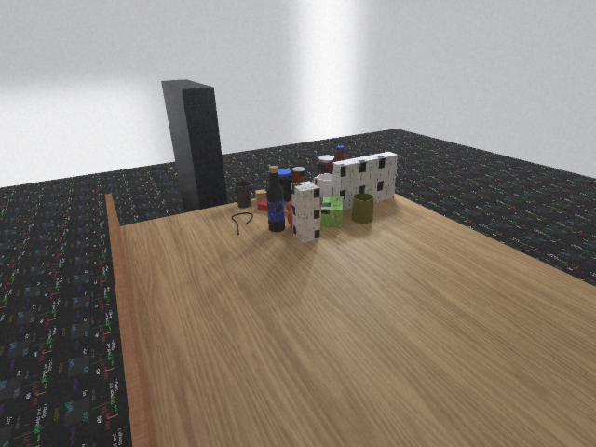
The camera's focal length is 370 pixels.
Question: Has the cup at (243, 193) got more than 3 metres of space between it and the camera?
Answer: no

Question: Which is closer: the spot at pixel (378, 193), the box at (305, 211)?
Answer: box at (305, 211)

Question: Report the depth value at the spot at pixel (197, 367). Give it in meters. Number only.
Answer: 0.76

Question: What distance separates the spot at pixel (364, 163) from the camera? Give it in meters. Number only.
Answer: 1.42

